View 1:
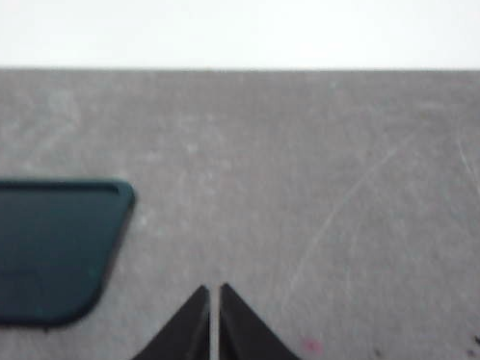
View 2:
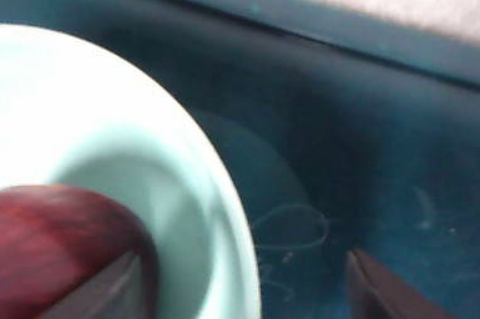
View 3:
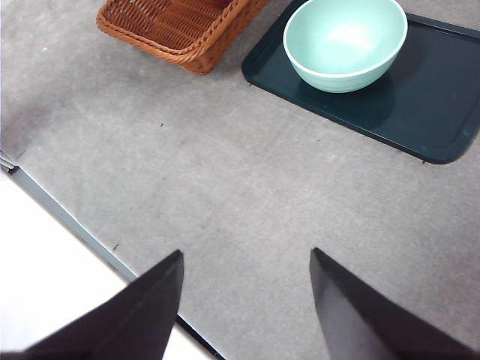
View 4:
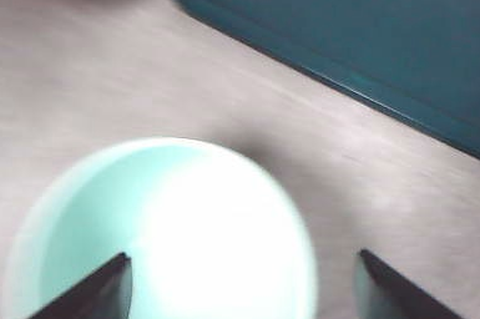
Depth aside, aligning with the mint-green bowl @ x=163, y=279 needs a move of 3.9 cm to the left and 9.4 cm down.
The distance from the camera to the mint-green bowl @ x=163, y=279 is 27.6 cm.
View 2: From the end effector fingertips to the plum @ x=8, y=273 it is 4.9 cm.
